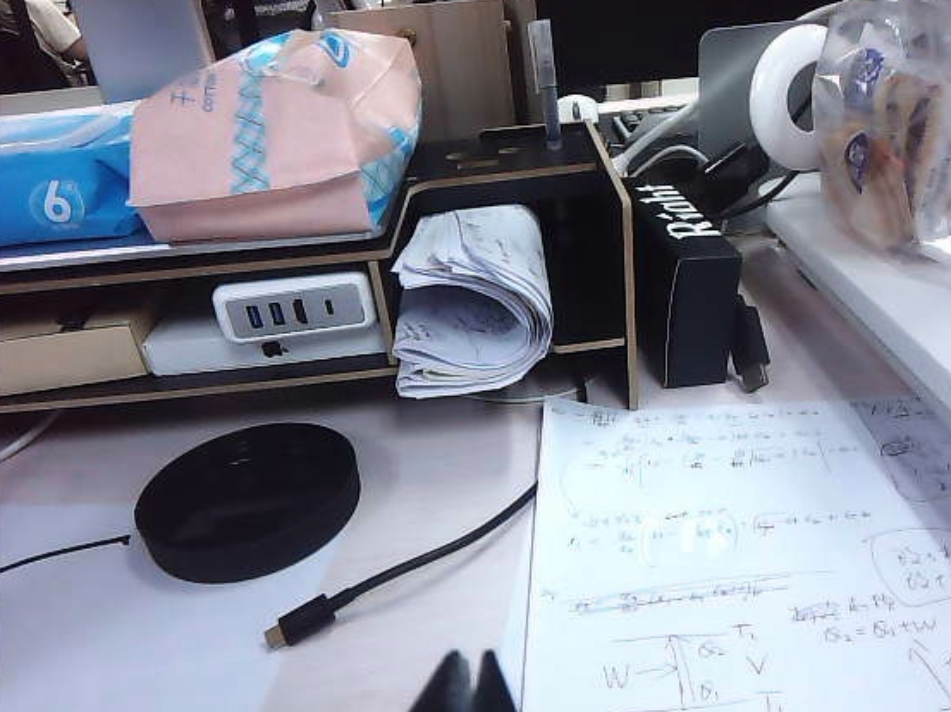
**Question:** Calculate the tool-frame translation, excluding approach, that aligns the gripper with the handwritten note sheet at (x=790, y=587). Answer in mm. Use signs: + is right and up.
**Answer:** (100, -157)

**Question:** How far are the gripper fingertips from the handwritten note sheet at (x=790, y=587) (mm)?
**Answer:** 243

